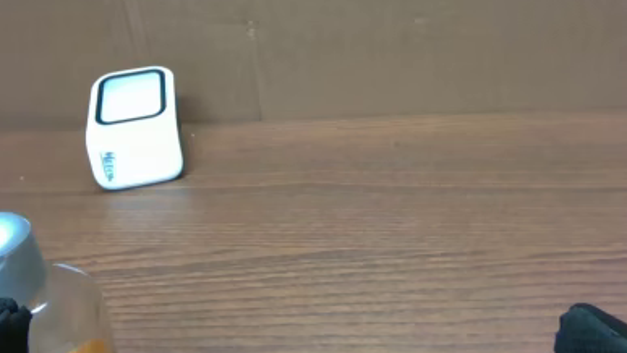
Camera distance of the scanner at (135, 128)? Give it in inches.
Around 20.2 inches.

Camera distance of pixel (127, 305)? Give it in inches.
Around 15.1 inches.

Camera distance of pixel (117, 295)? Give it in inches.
Around 15.5 inches.

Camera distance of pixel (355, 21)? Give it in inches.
Around 22.5 inches.

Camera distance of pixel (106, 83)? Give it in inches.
Around 22.0 inches.

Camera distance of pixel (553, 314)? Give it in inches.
Around 13.3 inches.

